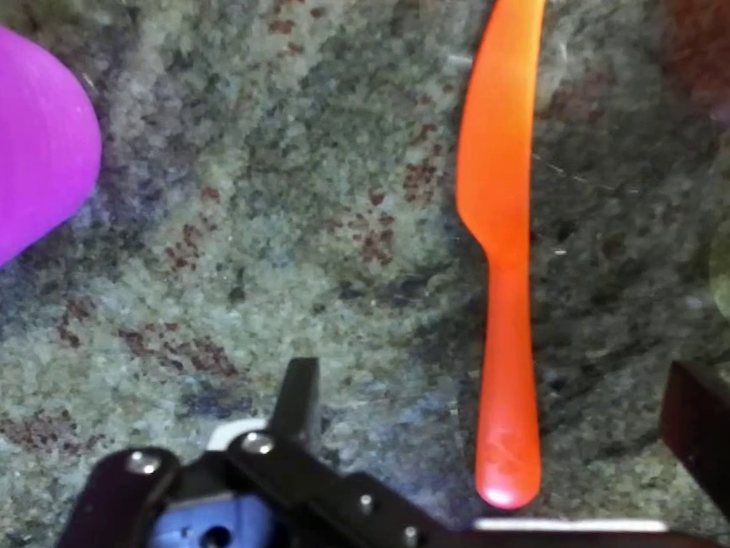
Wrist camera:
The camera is 20 centimeters above the work surface.
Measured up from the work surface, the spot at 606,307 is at 0 centimeters.
